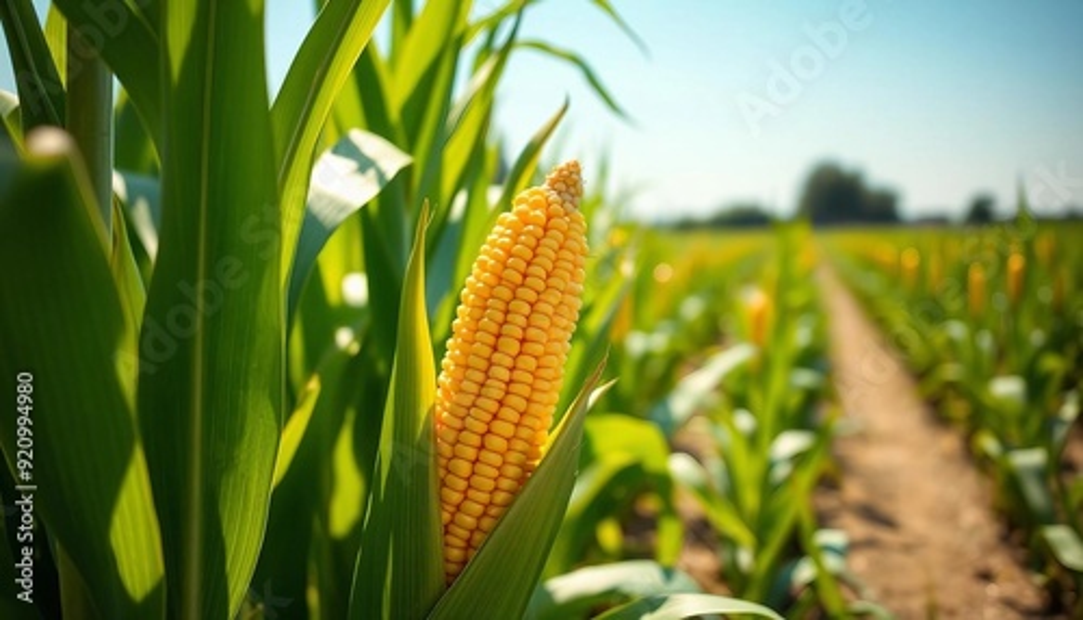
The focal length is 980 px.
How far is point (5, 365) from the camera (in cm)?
32.1
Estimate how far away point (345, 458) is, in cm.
50.3
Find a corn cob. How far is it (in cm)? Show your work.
Location: (505, 360)
Edges: (449, 582), (562, 165)
Size in the image = √((562 - 449)² + (582 - 165)²) = 432 px
Real size ≈ 17.5 cm
Depth = focal length × real size / size in the image = 980 × 17.5 / 432 = 39.7 cm
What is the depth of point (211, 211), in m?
0.354
